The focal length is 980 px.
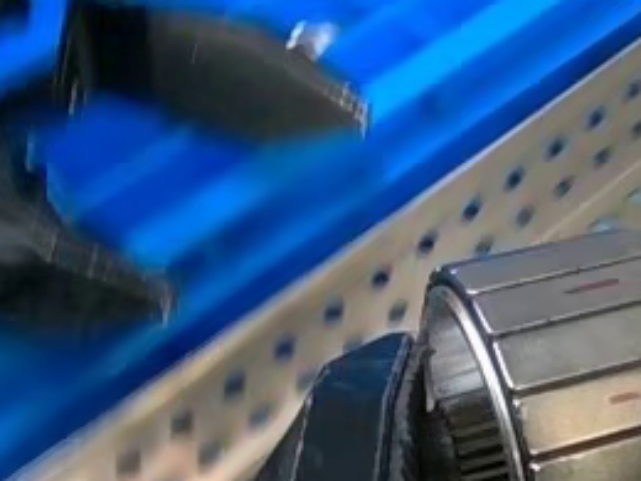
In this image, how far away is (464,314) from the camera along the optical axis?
9.0cm

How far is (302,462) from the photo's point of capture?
0.233ft

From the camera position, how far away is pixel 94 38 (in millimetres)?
211

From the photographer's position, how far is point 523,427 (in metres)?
0.08

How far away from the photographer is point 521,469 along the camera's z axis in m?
0.08

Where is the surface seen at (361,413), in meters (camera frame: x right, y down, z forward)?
(0.003, 0.013, 0.075)

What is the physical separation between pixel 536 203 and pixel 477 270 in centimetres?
16.1

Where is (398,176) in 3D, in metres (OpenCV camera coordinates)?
(0.020, -0.015, 0.239)

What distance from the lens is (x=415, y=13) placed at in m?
0.29

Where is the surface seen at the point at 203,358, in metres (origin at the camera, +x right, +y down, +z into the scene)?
(-0.024, 0.026, 0.217)

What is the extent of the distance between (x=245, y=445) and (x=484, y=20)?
0.390ft

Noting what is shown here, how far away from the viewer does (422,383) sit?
8.8cm

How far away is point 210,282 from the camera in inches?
8.91

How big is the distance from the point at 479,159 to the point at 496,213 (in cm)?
1.9

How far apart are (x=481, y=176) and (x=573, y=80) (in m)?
0.04

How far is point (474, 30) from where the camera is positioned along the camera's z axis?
0.789 feet

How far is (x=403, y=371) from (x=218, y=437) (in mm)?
150
